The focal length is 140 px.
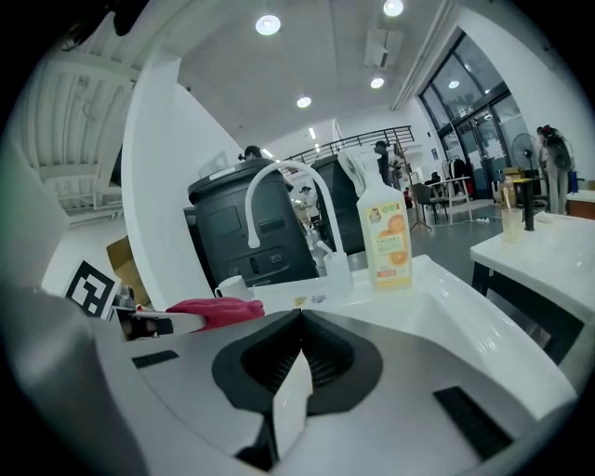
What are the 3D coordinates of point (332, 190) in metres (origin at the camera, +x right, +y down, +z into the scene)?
(0.190, -0.298, 0.800)

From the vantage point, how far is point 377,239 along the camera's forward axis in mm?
268

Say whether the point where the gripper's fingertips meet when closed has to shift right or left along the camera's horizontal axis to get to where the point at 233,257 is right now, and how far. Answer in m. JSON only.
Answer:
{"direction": "left", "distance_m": 0.329}

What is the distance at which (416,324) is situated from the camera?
0.24 metres

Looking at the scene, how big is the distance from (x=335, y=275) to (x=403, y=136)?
7229mm

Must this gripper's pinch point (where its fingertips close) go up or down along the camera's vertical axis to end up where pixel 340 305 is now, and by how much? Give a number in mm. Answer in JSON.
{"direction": "down", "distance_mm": 104}

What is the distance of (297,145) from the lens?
5297mm

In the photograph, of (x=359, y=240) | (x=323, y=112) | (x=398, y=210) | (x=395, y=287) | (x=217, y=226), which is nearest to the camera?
(x=398, y=210)

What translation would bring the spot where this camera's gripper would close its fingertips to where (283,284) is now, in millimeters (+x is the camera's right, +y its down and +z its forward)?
(-52, 96, 354)

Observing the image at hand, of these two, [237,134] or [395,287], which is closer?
[395,287]

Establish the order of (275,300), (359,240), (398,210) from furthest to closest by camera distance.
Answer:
(359,240), (275,300), (398,210)

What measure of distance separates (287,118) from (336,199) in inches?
224.31

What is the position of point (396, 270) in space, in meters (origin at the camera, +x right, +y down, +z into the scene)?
(0.206, 0.065, 0.265)

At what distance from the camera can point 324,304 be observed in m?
0.34

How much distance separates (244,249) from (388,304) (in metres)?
0.62

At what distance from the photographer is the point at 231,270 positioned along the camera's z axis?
26.54 inches

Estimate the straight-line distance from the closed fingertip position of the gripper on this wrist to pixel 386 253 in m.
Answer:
0.25

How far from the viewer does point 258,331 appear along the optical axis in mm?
71

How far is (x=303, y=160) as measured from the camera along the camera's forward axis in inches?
205.72

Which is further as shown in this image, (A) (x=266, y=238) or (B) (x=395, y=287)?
(A) (x=266, y=238)

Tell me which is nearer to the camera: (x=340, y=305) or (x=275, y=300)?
(x=340, y=305)

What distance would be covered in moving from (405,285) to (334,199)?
666 millimetres

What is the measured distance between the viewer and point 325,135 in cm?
507.2

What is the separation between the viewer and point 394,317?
0.879ft

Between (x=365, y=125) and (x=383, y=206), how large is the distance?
6.90 meters

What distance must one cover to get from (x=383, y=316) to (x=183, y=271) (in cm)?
76.3

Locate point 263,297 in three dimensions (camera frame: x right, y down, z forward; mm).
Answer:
(-125, 197, 449)
